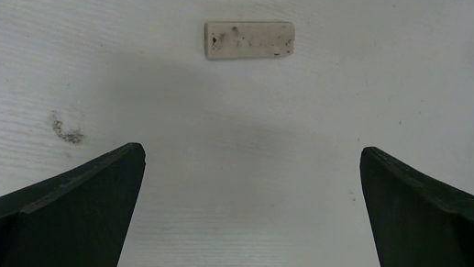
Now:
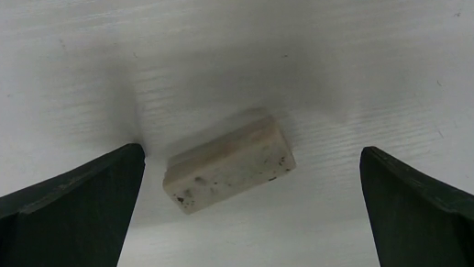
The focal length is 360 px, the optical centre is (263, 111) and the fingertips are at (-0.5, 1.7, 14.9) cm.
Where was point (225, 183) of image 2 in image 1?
[249, 41]
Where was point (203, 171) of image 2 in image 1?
[240, 23]
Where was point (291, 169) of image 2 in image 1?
[290, 52]
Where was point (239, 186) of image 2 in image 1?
[255, 49]
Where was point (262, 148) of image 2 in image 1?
[282, 26]
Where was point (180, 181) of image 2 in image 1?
[222, 24]
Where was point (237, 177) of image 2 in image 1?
[258, 41]
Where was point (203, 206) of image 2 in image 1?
[224, 56]
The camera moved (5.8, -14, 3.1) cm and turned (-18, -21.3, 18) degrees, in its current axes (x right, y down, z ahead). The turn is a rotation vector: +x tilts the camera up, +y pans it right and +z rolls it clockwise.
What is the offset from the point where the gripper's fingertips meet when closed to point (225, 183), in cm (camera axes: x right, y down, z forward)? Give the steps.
Match in image 1: (249, 41)
Lens distortion: small
With the camera's turn undone = (249, 41) rotated by (18, 21.3, -18) degrees = (347, -108)
Shift in y = -108 − 183 = -291 px
Pixels from centre = -108 − 111 = -219 px
Depth = (focal length × move down − pixels from centre × move ahead) ÷ shift = (360 × (-14) − (-219) × 3.1) ÷ (-291) = (-5040 − (-678.9)) ÷ (-291) = -4361.1 ÷ (-291) = 15.0 cm
Right of the camera = (x − centre x) × depth ÷ focal length = (225 − 263) × 15.0 ÷ 360 = -1.6 cm
Down from the camera = (y − centre y) × depth ÷ focal length = (183 − 111) × 15.0 ÷ 360 = 3.0 cm
Offset = (right, down, depth) − fingertips = (-1.6, 3.0, 15.0) − (-0.5, 1.7, 14.9) = (-1.1, 1.3, 0.1) cm
Would the fingertips close on that exact spot? yes
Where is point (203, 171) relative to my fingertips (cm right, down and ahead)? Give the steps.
Match in image 1: (240, 23)
Lens distortion: small
With the camera's turn undone = (240, 23) rotated by (18, 21.3, -18) degrees = (331, -125)
Shift in y = -125 − 171 = -296 px
Pixels from centre = -125 − 111 = -236 px
Depth = (focal length × move down − pixels from centre × move ahead) ÷ shift = (360 × (-14) − (-236) × 3.1) ÷ (-296) = (-5040 − (-731.6)) ÷ (-296) = -4308.4 ÷ (-296) = 14.6 cm
Right of the camera = (x − centre x) × depth ÷ focal length = (203 − 263) × 14.6 ÷ 360 = -2.4 cm
Down from the camera = (y − centre y) × depth ÷ focal length = (171 − 111) × 14.6 ÷ 360 = 2.4 cm
Offset = (right, down, depth) − fingertips = (-2.4, 2.4, 14.6) − (-0.5, 1.7, 14.9) = (-1.9, 0.7, -0.3) cm
Would the fingertips close on that exact spot? yes
